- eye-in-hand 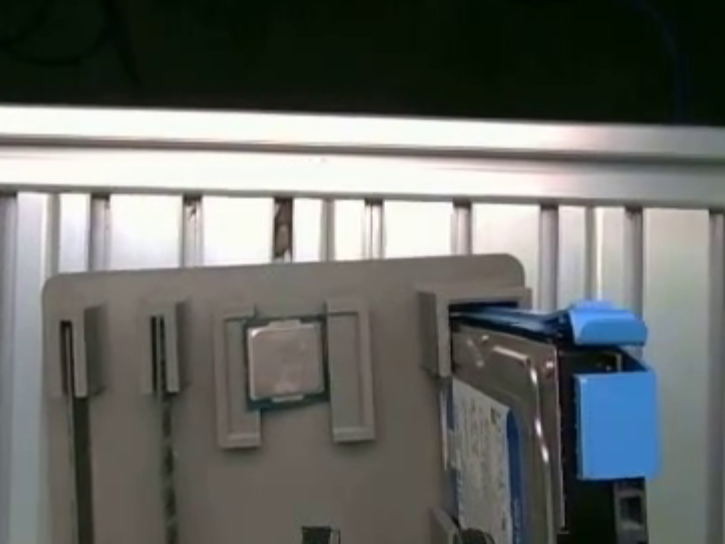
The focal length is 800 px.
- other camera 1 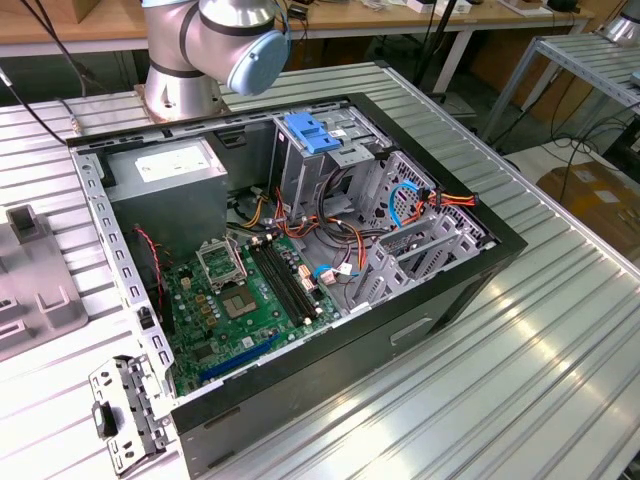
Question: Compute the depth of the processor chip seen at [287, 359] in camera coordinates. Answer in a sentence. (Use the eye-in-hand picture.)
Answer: Relative to the camera, the processor chip seen at [287, 359] sits at a depth of 33.2 centimeters.

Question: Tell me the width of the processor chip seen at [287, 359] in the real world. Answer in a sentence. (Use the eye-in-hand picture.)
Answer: The width of the processor chip seen at [287, 359] is 3.2 centimeters.

